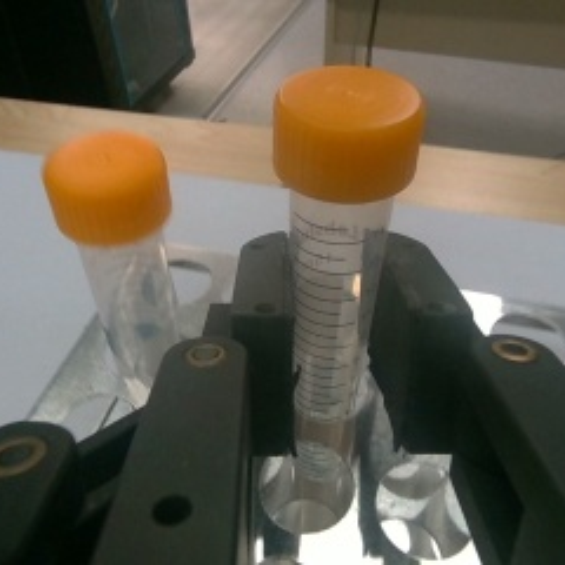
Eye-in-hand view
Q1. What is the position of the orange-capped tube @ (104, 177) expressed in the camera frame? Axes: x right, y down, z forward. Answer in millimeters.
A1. (-32, -18, 86)

